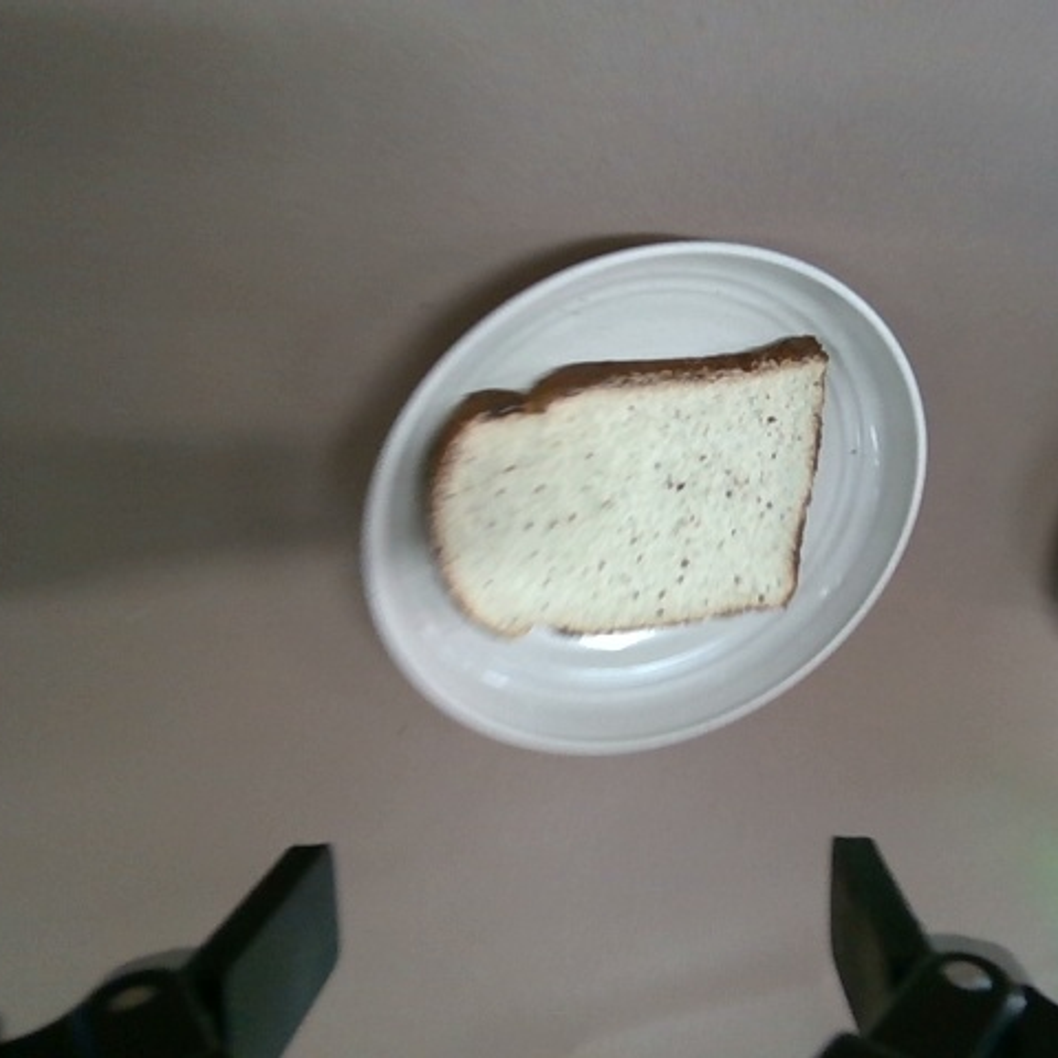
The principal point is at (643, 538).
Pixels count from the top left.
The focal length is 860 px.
### Roughly where is the bread relative to the camera, in centimetres? Use x right, y down, z forward for the axes and give x, y, z.
-0.4, -1.5, 29.5

